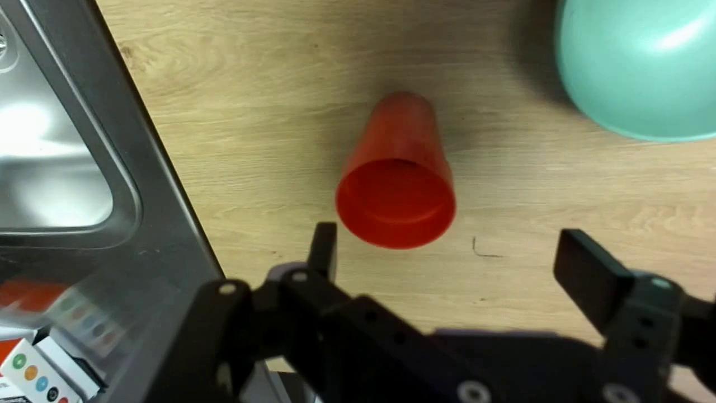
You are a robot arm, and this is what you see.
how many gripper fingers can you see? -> there are two gripper fingers in view.
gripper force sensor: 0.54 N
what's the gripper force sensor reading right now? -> the gripper force sensor reads 0.54 N.
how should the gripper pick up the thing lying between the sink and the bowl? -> grasp it gently across its sides
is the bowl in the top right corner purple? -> no, it's a mint green
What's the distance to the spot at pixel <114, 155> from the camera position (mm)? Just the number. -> 404
